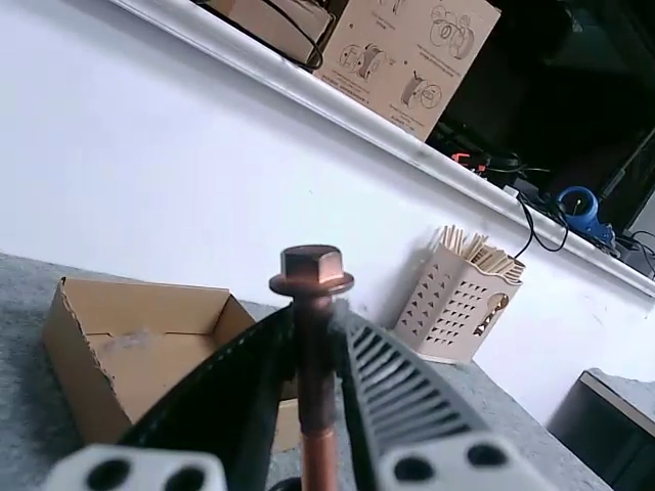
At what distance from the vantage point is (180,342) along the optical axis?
42.0cm

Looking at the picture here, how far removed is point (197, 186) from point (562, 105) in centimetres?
102.1

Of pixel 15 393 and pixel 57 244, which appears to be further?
pixel 57 244

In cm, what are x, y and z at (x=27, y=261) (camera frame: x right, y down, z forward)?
(-27.7, 1.6, 42.7)

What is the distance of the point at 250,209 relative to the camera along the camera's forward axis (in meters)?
0.518

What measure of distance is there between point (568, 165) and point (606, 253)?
1.118 ft

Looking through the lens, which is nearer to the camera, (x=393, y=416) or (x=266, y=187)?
(x=393, y=416)

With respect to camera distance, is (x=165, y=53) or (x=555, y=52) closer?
(x=165, y=53)

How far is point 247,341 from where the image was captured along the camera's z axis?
11.4 cm

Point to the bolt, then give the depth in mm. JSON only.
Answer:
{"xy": [312, 277], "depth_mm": 117}

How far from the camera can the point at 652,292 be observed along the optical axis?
1.107 meters

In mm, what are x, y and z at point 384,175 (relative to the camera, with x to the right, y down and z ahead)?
(73, -88, 587)

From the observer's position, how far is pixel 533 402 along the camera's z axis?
108.4cm

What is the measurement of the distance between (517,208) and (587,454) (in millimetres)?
792

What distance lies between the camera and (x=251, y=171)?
1.637 ft

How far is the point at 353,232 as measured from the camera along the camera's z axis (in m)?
0.605

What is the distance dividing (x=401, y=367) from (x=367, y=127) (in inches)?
17.20

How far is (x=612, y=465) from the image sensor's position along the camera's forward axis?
1085mm
